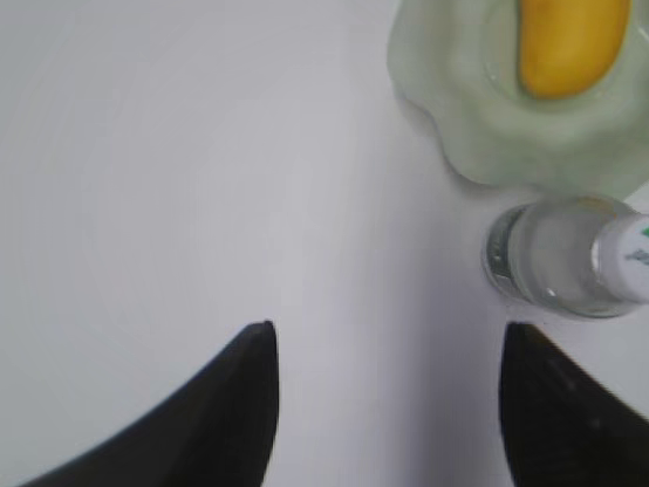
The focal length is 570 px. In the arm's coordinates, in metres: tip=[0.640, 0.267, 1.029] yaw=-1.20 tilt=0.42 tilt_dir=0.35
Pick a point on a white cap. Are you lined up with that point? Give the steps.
White cap: pixel (647, 254)
Spot straight below the gripper: (378, 288)
Offset right in the image: about 0.089 m
Offset up in the image: about 0.025 m
Image right, in the arm's axes = (cos(yaw), sin(yaw)) = (cos(-1.20), sin(-1.20)) = (0.362, -0.932)
Image up, in the arm's axes = (-sin(yaw), cos(yaw)) = (0.932, 0.362)
Move = offset right * image right + offset up * image up = 0.089 * (0.362, -0.932) + 0.025 * (0.932, 0.362) = (0.056, -0.074) m
New position = tip + move = (0.640, 0.267) + (0.056, -0.074) = (0.696, 0.193) m
Distance to move = sqrt(0.056^2 + (-0.074)^2) = 0.093 m
Lined up (within 0.02 m)? 0.093 >= 0.02, so no
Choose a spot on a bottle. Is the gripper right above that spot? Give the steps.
Bottle: pixel (579, 256)
Spot straight below the gripper: (378, 288)
Offset right in the image: about 0.080 m
Offset up in the image: about 0.024 m
Image right, in the arm's axes = (cos(yaw), sin(yaw)) = (cos(-1.20), sin(-1.20)) = (0.362, -0.932)
Image up, in the arm's axes = (-sin(yaw), cos(yaw)) = (0.932, 0.362)
Move = offset right * image right + offset up * image up = 0.080 * (0.362, -0.932) + 0.024 * (0.932, 0.362) = (0.051, -0.066) m
New position = tip + move = (0.640, 0.267) + (0.051, -0.066) = (0.691, 0.201) m
Distance to move = sqrt(0.051^2 + (-0.066)^2) = 0.083 m
Lined up (within 0.02 m)? 0.083 >= 0.02, so no
